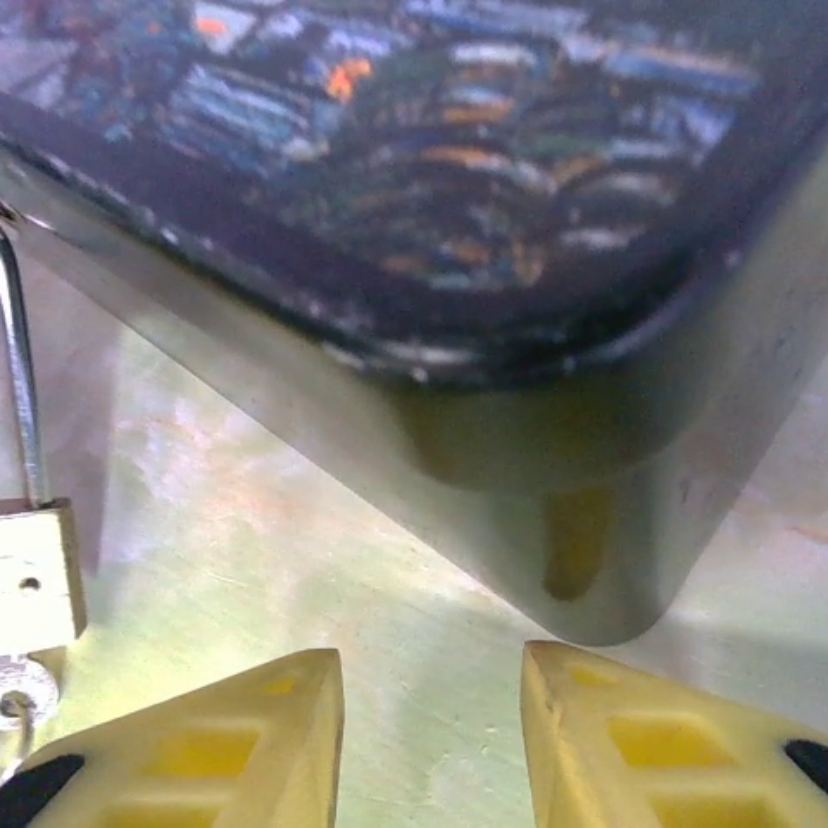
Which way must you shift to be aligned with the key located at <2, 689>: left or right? It's left for the key located at <2, 689>.
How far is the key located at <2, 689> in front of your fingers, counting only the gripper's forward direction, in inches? Something like 0.9 inches.
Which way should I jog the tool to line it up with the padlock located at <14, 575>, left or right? Left, that's it.
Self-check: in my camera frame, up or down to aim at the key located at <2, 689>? I'd say down.
